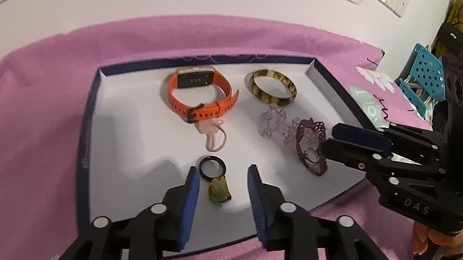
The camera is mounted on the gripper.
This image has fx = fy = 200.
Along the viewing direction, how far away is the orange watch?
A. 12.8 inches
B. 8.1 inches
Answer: B
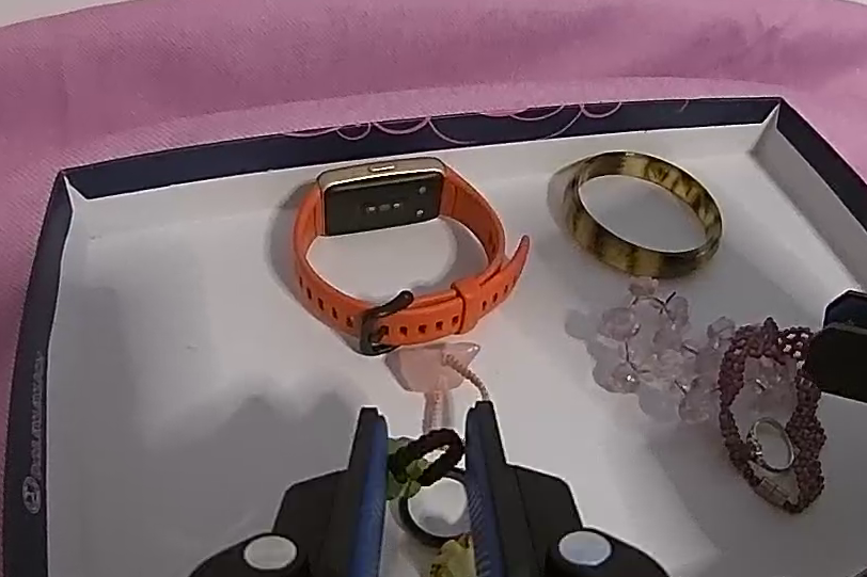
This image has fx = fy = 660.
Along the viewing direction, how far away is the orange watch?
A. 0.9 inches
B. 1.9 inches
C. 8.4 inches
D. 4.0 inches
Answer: C
